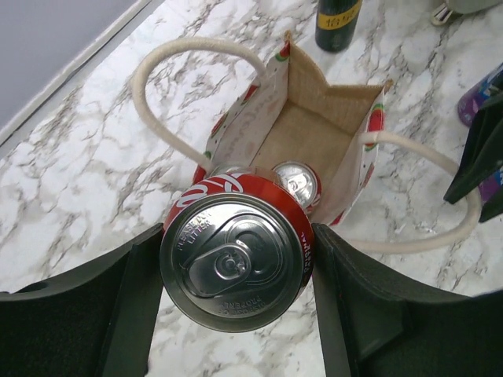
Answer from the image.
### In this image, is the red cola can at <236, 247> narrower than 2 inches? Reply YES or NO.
NO

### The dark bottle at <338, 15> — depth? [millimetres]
About 384 millimetres.

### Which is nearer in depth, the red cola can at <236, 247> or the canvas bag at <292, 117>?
That would be the red cola can.

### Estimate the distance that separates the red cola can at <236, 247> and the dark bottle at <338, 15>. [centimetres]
Best guess: 38.3 centimetres.

